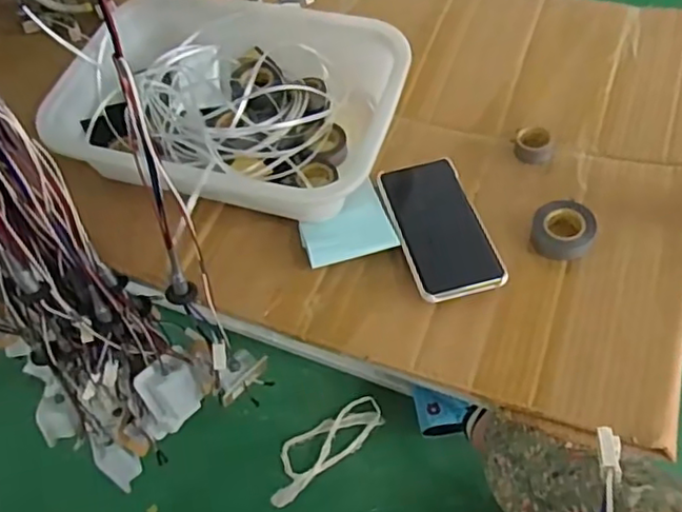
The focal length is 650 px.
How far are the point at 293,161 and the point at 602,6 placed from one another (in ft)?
1.364

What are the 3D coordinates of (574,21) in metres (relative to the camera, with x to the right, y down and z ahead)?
(0.269, -0.270, 0.752)

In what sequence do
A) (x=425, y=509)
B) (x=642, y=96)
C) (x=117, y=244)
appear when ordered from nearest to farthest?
(x=117, y=244), (x=642, y=96), (x=425, y=509)

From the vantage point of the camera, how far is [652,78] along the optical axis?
69.5 centimetres

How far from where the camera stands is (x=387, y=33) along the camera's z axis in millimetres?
642

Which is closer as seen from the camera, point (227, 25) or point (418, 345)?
point (418, 345)

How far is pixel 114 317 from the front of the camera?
0.645 m

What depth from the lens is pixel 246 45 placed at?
703 mm

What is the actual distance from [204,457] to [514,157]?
0.700 meters

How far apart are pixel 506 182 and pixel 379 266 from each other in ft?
0.527

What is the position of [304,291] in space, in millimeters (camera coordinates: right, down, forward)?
(-33, 32, 596)

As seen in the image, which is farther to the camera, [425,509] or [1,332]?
[425,509]

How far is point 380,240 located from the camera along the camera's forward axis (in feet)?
2.001

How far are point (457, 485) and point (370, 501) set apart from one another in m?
0.143

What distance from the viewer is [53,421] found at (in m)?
0.788

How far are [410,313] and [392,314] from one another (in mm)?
17

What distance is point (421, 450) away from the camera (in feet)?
3.588

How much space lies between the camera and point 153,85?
659mm

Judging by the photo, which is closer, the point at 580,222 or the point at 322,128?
the point at 580,222

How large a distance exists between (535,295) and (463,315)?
66mm

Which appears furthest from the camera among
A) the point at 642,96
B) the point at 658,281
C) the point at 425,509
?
the point at 425,509

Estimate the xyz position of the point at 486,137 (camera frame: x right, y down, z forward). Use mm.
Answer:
(154, -125, 689)

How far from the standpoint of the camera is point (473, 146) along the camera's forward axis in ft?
2.245
